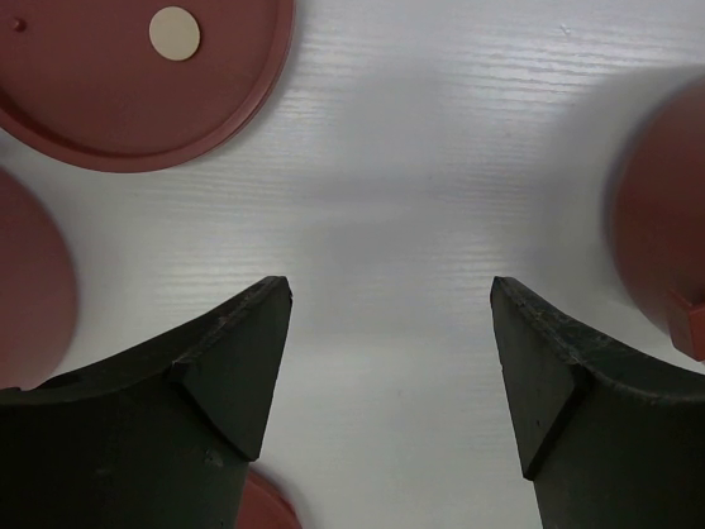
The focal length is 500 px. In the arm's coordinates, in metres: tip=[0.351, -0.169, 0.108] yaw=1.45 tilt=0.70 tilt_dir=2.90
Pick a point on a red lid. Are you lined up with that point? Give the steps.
Red lid: pixel (38, 281)
Spot straight below the gripper: (377, 226)
Error right in the image ~ -0.148 m
Error up in the image ~ -0.016 m
Image right, in the arm's axes = (cos(yaw), sin(yaw)) = (cos(1.45), sin(1.45)) = (0.121, 0.993)
Image up, in the arm's axes = (-sin(yaw), cos(yaw)) = (-0.993, 0.121)
Move = error right * image right + error up * image up = -0.148 * (0.121, 0.993) + (-0.016) * (-0.993, 0.121) = (-0.002, -0.149) m
Target = tip + move = (0.351, -0.169) + (-0.002, -0.149) = (0.349, -0.318) m
Length of the move = sqrt((-0.002)**2 + (-0.149)**2) = 0.149 m
Lined up (within 0.02 m)? 0.149 >= 0.02, so no
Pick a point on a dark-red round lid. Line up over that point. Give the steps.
Dark-red round lid: pixel (147, 32)
Spot straight below the gripper: (377, 226)
Error right in the image ~ -0.094 m
Error up in the image ~ 0.088 m
Image right, in the arm's axes = (cos(yaw), sin(yaw)) = (cos(1.45), sin(1.45)) = (0.121, 0.993)
Image up, in the arm's axes = (-sin(yaw), cos(yaw)) = (-0.993, 0.121)
Move = error right * image right + error up * image up = -0.094 * (0.121, 0.993) + 0.088 * (-0.993, 0.121) = (-0.099, -0.083) m
Target = tip + move = (0.351, -0.169) + (-0.099, -0.083) = (0.252, -0.252) m
Length of the move = sqrt((-0.099)**2 + (-0.083)**2) = 0.129 m
Lined up before the move (within 0.02 m)? 0.129 >= 0.02, so no
